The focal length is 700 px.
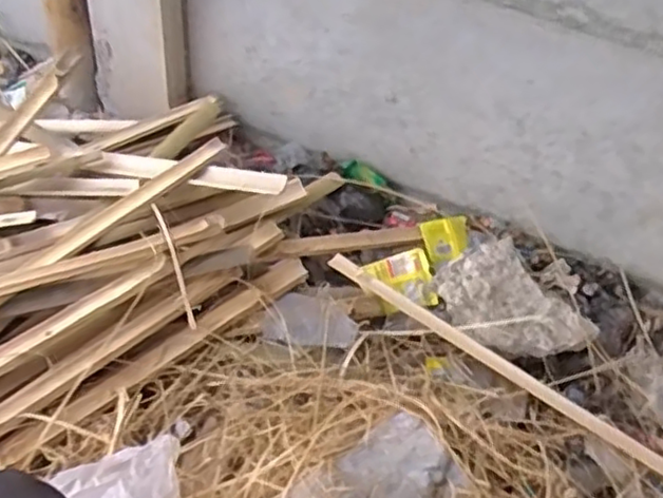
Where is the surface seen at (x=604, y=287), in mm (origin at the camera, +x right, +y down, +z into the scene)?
(456, 64, 1176)

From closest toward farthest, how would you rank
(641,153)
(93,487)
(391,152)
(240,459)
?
1. (93,487)
2. (240,459)
3. (641,153)
4. (391,152)

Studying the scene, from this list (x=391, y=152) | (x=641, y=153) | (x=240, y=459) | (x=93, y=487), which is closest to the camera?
(x=93, y=487)

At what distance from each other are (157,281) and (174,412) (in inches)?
7.38

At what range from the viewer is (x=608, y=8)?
3.113 feet

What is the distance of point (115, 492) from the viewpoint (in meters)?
0.775

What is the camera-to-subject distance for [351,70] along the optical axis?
1192mm

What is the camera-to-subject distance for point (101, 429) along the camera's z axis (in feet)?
3.003

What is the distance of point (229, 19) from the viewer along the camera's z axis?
1.228 m

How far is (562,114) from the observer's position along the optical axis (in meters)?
1.079

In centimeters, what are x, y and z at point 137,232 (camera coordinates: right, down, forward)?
(-29.7, -2.5, 107.8)

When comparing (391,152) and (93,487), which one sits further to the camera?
(391,152)

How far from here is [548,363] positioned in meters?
1.106

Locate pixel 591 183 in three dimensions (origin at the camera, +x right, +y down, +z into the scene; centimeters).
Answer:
(42.2, -10.7, 114.1)

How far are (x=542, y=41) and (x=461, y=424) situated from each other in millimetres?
557

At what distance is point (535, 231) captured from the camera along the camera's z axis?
1.224 m

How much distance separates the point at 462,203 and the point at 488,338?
0.282 metres

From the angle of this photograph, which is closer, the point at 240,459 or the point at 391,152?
the point at 240,459

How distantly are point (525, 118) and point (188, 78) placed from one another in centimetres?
62.9

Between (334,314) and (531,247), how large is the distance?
1.242 feet

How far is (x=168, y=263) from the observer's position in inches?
39.96

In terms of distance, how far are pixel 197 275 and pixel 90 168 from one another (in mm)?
262
